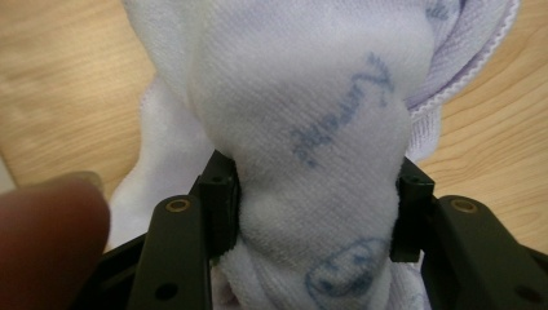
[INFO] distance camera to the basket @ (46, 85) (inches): not visible
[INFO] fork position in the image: not in the image
